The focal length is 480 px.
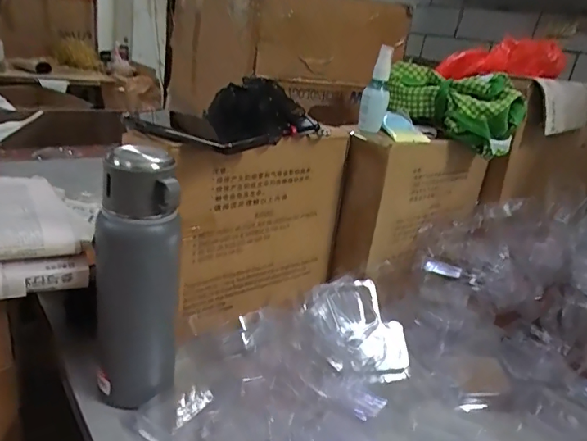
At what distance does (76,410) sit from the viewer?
1.765ft

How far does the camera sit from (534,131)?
2.639 ft

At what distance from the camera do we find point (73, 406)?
53.9 centimetres

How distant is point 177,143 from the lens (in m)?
0.563

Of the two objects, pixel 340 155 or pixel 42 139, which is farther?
pixel 42 139

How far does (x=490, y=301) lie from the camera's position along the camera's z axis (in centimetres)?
74.1

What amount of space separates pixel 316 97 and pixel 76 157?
891 millimetres

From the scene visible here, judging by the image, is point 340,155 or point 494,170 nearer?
point 340,155

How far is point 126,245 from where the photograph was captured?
488mm

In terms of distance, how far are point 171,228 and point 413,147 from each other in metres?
0.370

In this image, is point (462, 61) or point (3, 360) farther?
point (462, 61)

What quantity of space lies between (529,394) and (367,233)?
0.977ft

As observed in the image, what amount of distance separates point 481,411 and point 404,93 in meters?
0.479

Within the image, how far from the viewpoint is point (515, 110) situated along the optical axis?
2.366 ft

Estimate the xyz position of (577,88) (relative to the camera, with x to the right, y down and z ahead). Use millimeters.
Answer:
(484, -225, 823)

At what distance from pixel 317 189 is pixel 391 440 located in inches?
13.33

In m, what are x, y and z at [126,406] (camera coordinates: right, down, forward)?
(-0.184, 0.204, 0.532)

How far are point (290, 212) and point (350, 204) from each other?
0.380 ft

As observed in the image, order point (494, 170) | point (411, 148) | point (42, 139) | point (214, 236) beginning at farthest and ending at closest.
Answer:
point (42, 139), point (494, 170), point (411, 148), point (214, 236)

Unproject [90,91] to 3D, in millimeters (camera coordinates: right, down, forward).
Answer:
(-1026, -652, 2443)

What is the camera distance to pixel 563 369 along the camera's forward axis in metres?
0.652

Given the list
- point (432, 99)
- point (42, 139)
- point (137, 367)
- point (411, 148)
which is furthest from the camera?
point (42, 139)

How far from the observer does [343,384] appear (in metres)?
0.544
